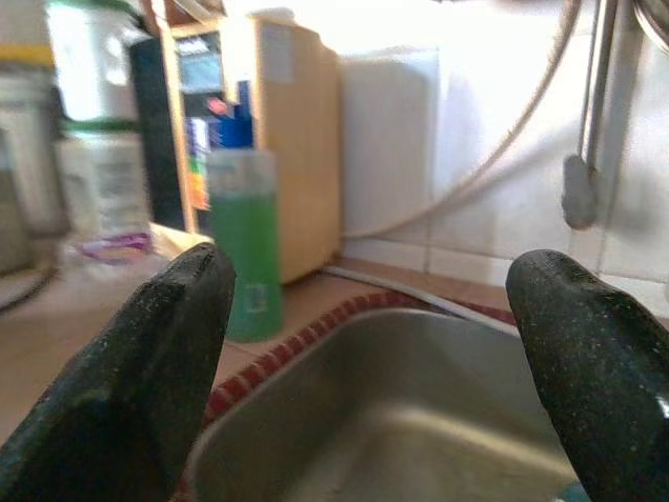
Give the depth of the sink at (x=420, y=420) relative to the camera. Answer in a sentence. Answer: The depth of the sink at (x=420, y=420) is 47.4 cm.
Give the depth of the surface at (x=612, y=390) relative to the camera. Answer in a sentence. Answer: The depth of the surface at (x=612, y=390) is 6.4 cm.
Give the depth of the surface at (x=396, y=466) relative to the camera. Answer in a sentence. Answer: The depth of the surface at (x=396, y=466) is 44.4 cm.
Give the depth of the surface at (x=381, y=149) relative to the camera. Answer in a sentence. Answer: The depth of the surface at (x=381, y=149) is 52.9 cm.
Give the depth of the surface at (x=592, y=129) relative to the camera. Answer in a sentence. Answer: The depth of the surface at (x=592, y=129) is 38.4 cm.
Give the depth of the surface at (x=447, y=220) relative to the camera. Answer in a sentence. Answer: The depth of the surface at (x=447, y=220) is 50.7 cm.
